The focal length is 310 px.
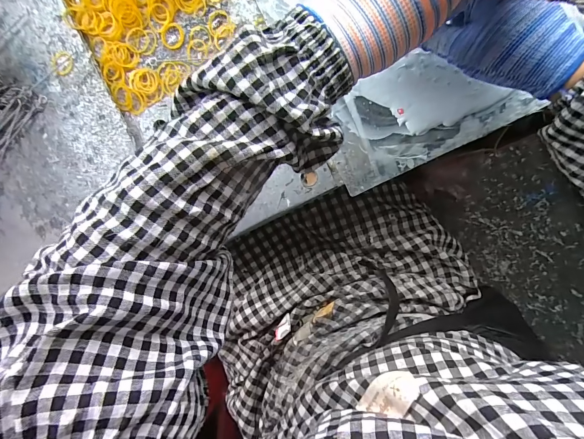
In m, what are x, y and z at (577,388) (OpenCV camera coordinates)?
(0.176, 0.104, 0.192)

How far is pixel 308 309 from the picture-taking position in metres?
0.422

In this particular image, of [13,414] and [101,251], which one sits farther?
[101,251]

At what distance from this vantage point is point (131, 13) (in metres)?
0.376

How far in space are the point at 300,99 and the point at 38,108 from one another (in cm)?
39.5

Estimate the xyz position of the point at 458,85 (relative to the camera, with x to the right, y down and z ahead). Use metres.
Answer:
(0.174, -0.140, 0.324)

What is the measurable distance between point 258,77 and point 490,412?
232 mm

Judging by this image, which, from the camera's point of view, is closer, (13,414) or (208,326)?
(13,414)

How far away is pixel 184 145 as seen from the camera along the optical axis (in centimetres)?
17.4

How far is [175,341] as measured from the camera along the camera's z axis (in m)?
0.192

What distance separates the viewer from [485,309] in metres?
0.413

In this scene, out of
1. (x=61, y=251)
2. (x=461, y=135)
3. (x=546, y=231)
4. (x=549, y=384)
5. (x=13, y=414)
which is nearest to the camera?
(x=13, y=414)

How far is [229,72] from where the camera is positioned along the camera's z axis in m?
0.175

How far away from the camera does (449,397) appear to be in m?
0.201

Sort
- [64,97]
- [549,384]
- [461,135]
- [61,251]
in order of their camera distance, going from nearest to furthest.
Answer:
[61,251] < [549,384] < [461,135] < [64,97]

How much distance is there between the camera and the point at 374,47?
0.644 feet

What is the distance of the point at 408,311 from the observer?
372mm

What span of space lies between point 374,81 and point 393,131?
0.058 m

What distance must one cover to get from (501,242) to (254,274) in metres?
0.854

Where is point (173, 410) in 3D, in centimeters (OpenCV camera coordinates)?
(-6.2, 9.9, 16.1)

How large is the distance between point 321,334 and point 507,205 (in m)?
0.855

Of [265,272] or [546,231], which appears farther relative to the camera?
[546,231]

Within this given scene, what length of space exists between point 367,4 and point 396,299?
29.6 centimetres
